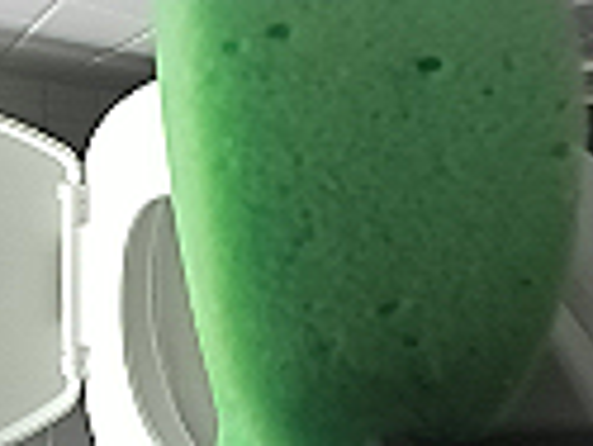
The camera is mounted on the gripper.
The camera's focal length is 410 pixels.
* **the spot at pixel (83, 419) depth value:** 75.8 cm
* **the spot at pixel (16, 415) to the spot at pixel (83, 419) dist:** 39.9 cm
* **depth reading for the spot at pixel (16, 415):** 41.6 cm
* **the spot at pixel (26, 173) distance from the spot at pixel (45, 410):** 25.6 cm
* **real distance the spot at pixel (45, 396) to the spot at pixel (40, 396):** 0.5 cm
* **lens-to-spot at pixel (21, 211) distance:** 42.8 cm
* **the spot at pixel (45, 410) z-depth:** 42.5 cm
